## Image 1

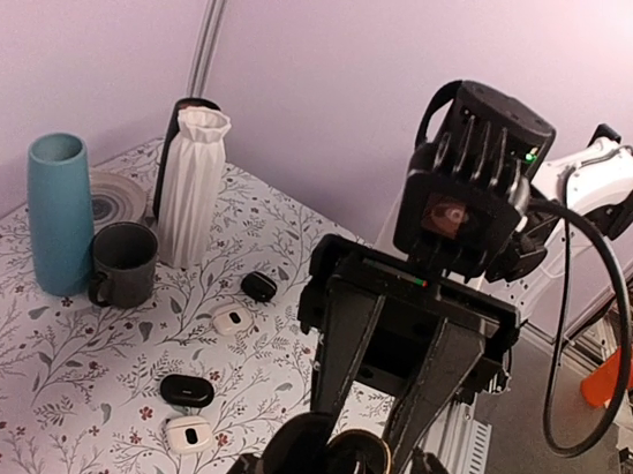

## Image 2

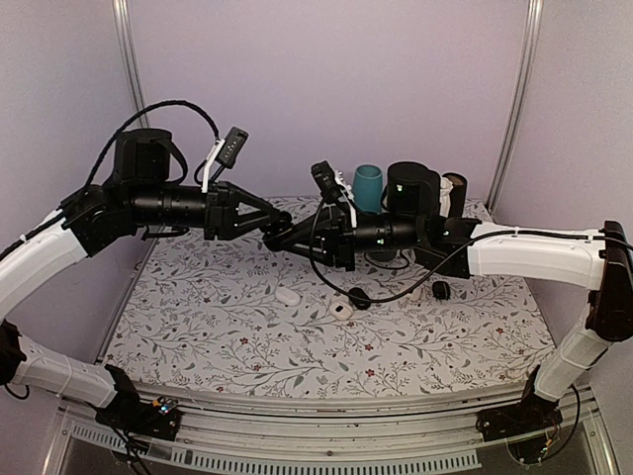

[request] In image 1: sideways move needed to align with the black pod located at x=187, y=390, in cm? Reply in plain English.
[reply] Laterally, the black pod located at x=187, y=390 lies away from the gripper tips by 17.9 centimetres left.
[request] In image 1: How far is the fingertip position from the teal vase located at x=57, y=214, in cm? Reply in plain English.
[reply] The distance separating the teal vase located at x=57, y=214 from the fingertips is 44.0 centimetres.
